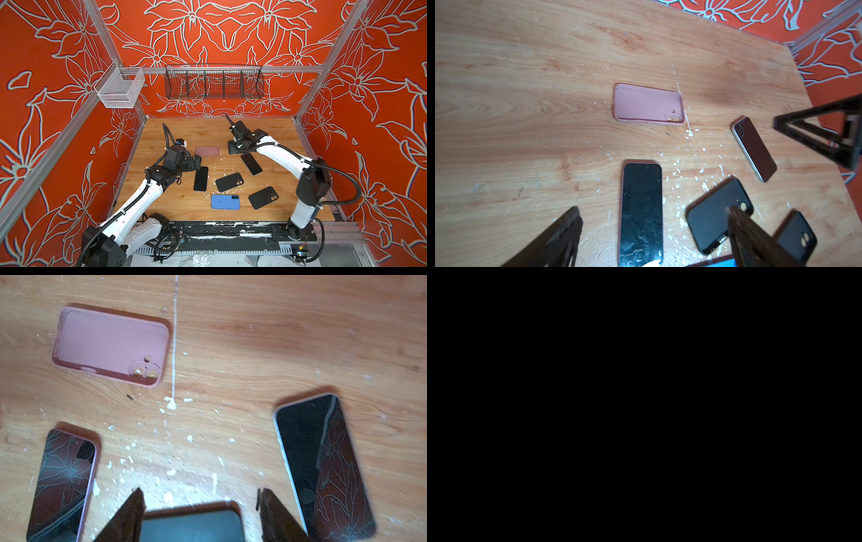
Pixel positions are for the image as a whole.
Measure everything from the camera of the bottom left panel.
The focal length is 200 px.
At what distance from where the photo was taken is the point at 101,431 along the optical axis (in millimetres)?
254

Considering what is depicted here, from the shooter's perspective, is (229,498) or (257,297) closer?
(257,297)

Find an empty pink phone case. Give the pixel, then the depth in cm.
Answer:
(110, 345), 24.3 cm

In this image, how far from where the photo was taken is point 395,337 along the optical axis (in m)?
0.222

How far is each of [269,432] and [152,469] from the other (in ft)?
0.479

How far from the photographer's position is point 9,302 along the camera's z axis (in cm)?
25.0

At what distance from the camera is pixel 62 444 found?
0.249 m

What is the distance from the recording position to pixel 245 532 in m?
0.250

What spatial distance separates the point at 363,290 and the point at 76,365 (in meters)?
0.353

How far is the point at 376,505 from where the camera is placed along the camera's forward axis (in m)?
0.238

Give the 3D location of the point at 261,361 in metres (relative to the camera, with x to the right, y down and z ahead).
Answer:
(0.055, -0.052, 0.234)

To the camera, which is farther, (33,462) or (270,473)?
(33,462)

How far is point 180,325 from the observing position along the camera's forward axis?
0.776ft

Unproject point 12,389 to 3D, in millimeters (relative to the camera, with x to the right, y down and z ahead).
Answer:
(-275, -24, 259)

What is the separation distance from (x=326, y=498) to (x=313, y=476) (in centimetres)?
2.5

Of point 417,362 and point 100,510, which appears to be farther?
point 100,510

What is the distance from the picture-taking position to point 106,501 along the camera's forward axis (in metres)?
0.260

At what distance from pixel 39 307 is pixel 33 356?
62 mm
